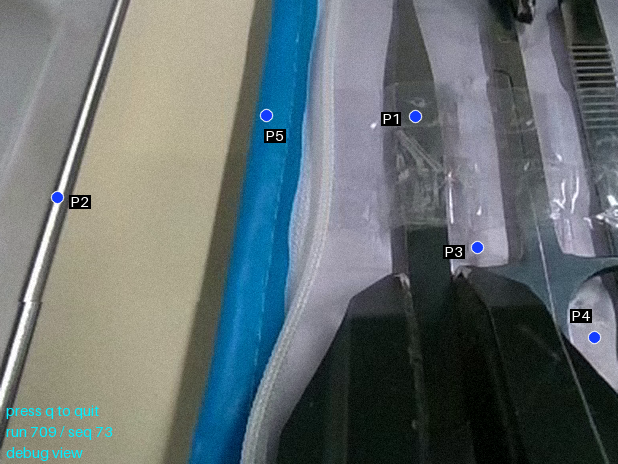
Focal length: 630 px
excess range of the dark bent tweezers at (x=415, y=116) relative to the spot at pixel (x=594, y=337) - 2.3 cm
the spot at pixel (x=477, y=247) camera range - 10.6 cm
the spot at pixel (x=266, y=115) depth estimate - 12.5 cm
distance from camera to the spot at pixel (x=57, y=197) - 10.7 cm
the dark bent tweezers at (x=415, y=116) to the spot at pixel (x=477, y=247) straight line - 3.0 cm
